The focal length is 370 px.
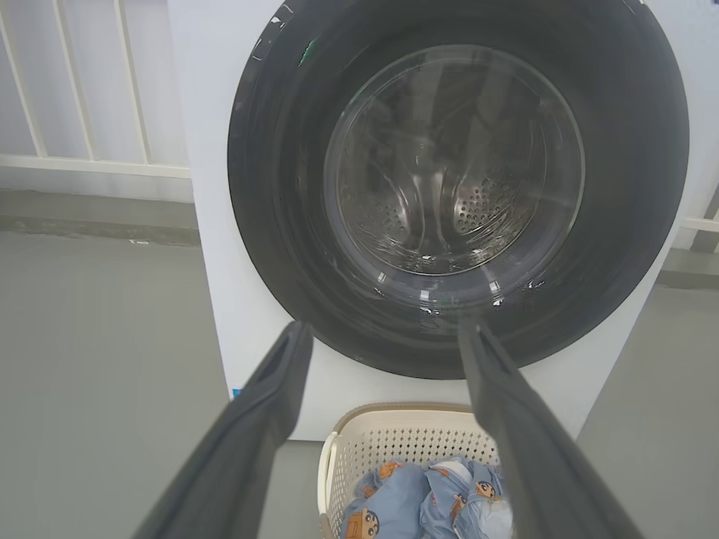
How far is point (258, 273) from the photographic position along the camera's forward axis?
45.1 cm

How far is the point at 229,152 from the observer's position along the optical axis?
0.38 m

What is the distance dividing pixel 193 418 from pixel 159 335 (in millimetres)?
282

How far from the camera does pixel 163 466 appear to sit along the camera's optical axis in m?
0.61

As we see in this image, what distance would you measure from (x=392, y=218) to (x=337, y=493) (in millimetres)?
359

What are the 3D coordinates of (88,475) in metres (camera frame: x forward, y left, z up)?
(0.594, 0.410, -0.313)

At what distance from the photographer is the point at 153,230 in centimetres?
125.8

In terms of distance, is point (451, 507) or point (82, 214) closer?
point (451, 507)

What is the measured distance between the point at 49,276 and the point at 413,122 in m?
1.16

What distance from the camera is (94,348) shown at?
0.85 m

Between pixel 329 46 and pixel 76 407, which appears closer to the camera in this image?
pixel 329 46

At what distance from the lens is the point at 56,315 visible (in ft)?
3.10

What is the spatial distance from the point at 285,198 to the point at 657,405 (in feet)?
2.82

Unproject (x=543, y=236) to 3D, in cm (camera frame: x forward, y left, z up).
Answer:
(44.1, -22.6, 4.1)

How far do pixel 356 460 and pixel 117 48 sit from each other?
1212 mm

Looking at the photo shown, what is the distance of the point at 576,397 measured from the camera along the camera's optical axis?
553mm

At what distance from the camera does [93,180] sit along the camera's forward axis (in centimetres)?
130.2

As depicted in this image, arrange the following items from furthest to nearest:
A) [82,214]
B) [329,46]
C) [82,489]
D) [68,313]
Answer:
[82,214]
[68,313]
[82,489]
[329,46]

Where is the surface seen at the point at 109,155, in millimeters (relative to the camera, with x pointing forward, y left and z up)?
(1204, 773, 356)

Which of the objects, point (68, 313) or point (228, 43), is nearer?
point (228, 43)

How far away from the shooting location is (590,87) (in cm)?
32.5

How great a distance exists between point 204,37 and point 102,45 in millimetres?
973

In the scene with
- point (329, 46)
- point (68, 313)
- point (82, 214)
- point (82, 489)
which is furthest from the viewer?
point (82, 214)
